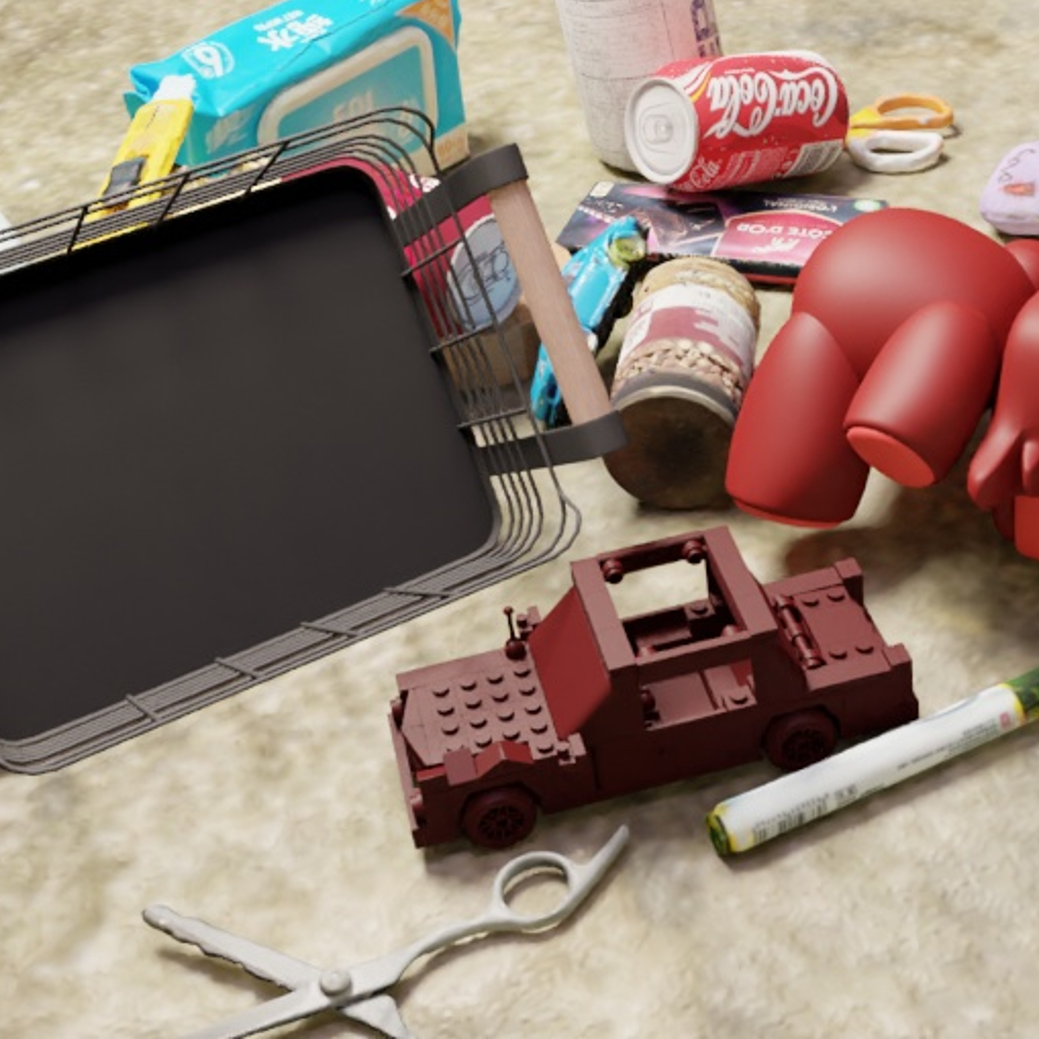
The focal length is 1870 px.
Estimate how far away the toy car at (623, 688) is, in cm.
61.5
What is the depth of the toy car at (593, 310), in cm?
80.2
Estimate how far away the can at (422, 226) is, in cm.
82.1
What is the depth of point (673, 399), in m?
0.737
